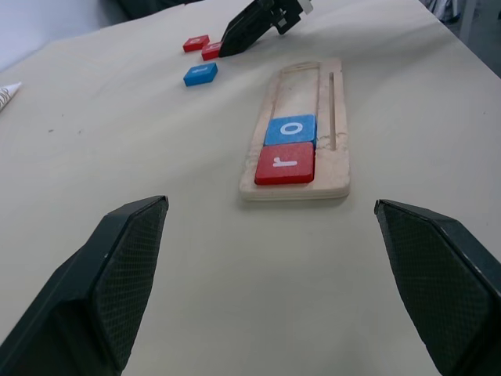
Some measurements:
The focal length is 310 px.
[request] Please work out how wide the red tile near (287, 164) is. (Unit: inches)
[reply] ~1.4 inches
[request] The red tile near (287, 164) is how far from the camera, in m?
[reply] ~0.190 metres
